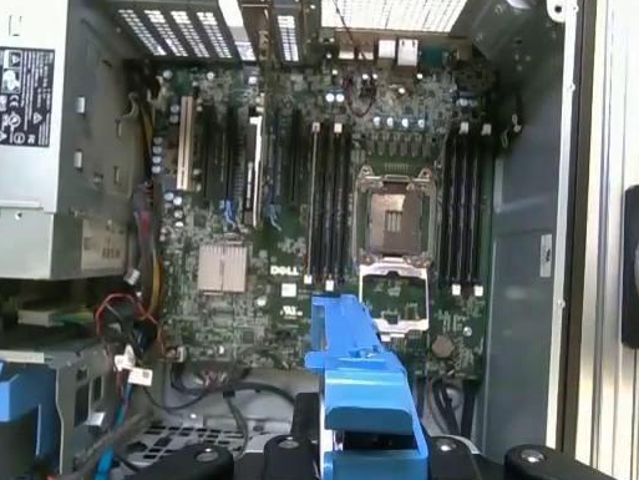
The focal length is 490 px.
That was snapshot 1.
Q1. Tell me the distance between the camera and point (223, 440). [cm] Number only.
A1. 43.5

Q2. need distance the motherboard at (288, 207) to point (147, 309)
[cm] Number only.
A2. 15.5

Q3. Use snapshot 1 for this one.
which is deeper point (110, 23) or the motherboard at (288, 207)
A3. motherboard at (288, 207)

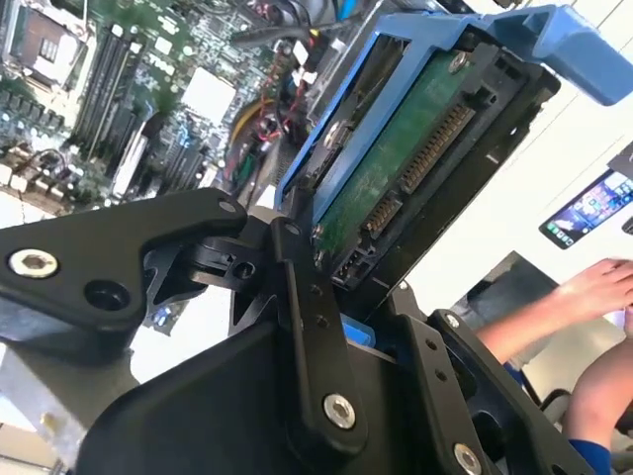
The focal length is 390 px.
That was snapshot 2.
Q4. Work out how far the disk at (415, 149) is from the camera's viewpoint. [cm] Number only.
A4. 9.7

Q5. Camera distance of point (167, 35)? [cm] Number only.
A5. 39.1

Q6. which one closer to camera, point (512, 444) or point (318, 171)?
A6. point (512, 444)

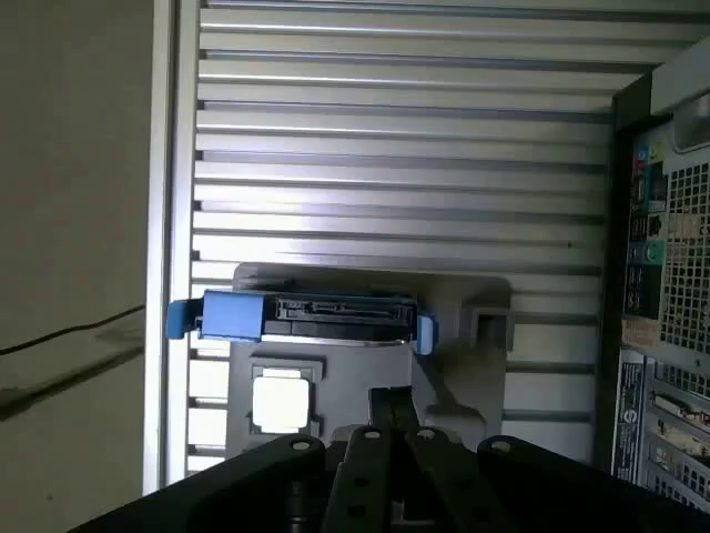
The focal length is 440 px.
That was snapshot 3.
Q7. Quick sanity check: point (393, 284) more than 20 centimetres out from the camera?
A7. yes

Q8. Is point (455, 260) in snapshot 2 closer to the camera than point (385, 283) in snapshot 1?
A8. no

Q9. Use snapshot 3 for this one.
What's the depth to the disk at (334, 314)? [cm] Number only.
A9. 19.3

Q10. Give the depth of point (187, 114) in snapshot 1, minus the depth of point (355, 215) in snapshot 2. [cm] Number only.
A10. 34.0

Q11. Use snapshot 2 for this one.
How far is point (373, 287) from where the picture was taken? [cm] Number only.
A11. 11.1

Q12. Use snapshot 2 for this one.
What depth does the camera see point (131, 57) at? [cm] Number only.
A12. 40.0

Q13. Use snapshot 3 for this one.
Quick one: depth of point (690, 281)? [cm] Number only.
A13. 26.2

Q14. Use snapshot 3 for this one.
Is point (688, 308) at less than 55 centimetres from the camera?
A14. yes

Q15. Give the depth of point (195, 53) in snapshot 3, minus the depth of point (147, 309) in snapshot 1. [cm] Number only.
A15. -5.7

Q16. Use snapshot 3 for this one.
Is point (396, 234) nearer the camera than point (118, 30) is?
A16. yes

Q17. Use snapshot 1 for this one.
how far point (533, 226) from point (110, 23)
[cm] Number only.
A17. 36.1

